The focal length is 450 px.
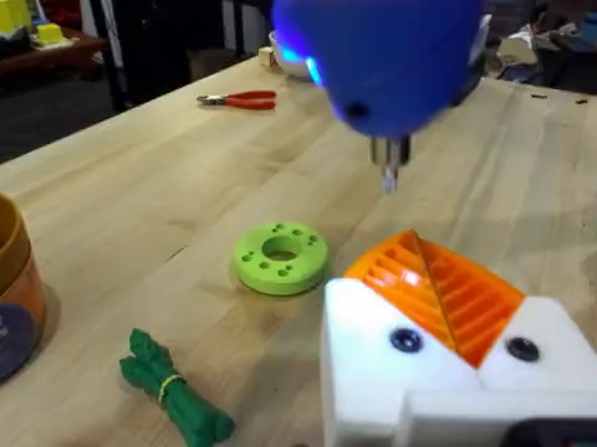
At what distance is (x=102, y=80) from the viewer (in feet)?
11.924

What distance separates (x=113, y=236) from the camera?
1.544ft

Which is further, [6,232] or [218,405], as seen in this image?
[6,232]

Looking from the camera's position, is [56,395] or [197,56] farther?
[197,56]

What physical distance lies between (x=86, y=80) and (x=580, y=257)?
391.6cm

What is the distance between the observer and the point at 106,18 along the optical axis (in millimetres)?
2629

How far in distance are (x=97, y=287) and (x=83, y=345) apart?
0.067m

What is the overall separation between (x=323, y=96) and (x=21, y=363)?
631 mm

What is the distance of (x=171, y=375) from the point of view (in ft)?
1.001

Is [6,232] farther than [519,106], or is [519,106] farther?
[519,106]

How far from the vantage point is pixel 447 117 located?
2.436 feet

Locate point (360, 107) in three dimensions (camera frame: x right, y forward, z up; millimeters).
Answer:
(15, 109, 28)

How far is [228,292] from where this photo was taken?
40.5 centimetres

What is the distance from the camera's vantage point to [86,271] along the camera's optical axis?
1.396ft

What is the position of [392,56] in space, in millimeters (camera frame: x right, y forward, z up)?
(20, 94, 35)

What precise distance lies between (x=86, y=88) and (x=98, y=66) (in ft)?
0.882

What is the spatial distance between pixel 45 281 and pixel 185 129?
33.8 cm

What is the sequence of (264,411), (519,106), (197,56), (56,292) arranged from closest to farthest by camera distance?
(264,411) < (56,292) < (519,106) < (197,56)

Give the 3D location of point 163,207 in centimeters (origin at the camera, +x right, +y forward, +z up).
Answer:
(-15.2, 51.5, 1.7)

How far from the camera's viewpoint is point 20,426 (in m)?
0.301

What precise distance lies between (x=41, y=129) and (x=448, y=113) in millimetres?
2811

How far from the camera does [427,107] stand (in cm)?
10.7

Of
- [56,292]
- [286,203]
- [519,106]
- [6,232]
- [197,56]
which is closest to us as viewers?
[6,232]
